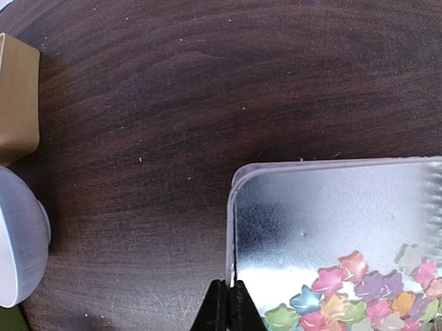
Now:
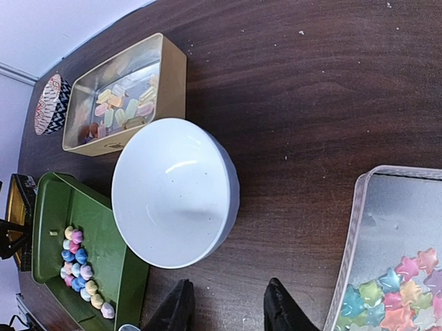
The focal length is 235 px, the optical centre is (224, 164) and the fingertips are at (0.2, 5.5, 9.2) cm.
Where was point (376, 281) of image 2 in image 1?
[286, 305]
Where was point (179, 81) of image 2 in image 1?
[28, 85]
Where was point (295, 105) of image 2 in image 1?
[146, 90]
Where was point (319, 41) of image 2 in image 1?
[179, 2]
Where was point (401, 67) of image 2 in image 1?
[290, 19]
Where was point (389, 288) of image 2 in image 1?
[306, 309]
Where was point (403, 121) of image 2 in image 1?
[295, 88]
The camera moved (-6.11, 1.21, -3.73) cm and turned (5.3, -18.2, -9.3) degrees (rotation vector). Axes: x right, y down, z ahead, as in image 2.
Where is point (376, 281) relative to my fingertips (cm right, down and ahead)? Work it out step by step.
In image 1: (286, 305)
Lens distortion: too large to triangulate
Depth by eye ≈ 14.7 cm
Right of the camera ≈ 12.5 cm
Down from the camera ≈ 9.7 cm
Offset = (right, down, depth) - fingertips = (12.5, 9.7, 14.7) - (0.2, 5.5, 9.2) = (12.3, 4.2, 5.5) cm
Would closing now pinch that exact spot? no
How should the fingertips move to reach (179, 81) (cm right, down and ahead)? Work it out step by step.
In image 1: (28, 85)
Lens distortion: too large to triangulate
Depth by eye ≈ 24.8 cm
Right of the camera ≈ -5.1 cm
Down from the camera ≈ -9.3 cm
Offset = (right, down, depth) - fingertips = (-5.1, -9.3, 24.8) - (0.2, 5.5, 9.2) = (-5.3, -14.8, 15.6) cm
Would closing now pinch that exact spot? no
